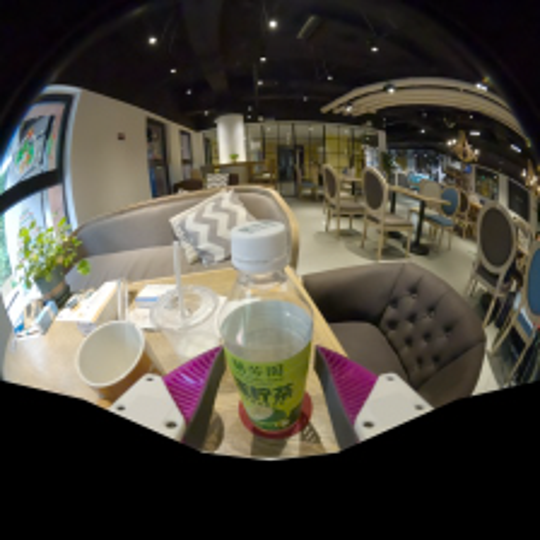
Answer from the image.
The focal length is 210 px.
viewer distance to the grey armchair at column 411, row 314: 0.55 m
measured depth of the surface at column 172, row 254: 1.19 m
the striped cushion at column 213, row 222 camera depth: 1.12 m
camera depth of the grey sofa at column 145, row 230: 1.28 m
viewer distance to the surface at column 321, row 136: 5.20 m
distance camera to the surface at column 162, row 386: 0.08 m
